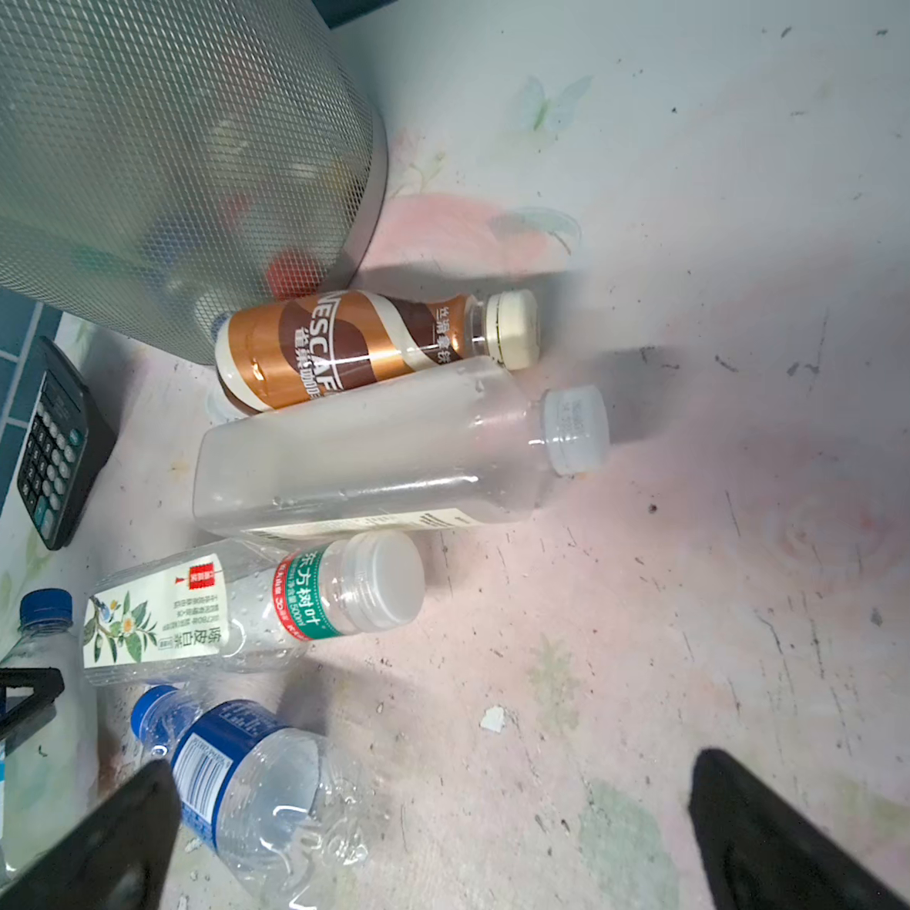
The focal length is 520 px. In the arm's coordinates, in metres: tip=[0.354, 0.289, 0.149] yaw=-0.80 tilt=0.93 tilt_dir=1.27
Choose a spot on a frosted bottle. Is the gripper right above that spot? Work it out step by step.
Frosted bottle: at (428, 451)
Where the gripper would land: (608, 718)
Offset right in the image ~ -0.042 m
Offset up in the image ~ 0.091 m
Image right, in the arm's axes = (cos(yaw), sin(yaw)) = (cos(-0.80), sin(-0.80)) = (0.697, -0.717)
Image up, in the arm's axes = (-sin(yaw), cos(yaw)) = (0.717, 0.697)
Move = offset right * image right + offset up * image up = -0.042 * (0.697, -0.717) + 0.091 * (0.717, 0.697) = (0.036, 0.094) m
New position = tip + move = (0.354, 0.289) + (0.036, 0.094) = (0.390, 0.383) m
Length of the move = sqrt(0.036**2 + 0.094**2) = 0.101 m
Lined up (within 0.02 m)? 0.101 >= 0.02, so no
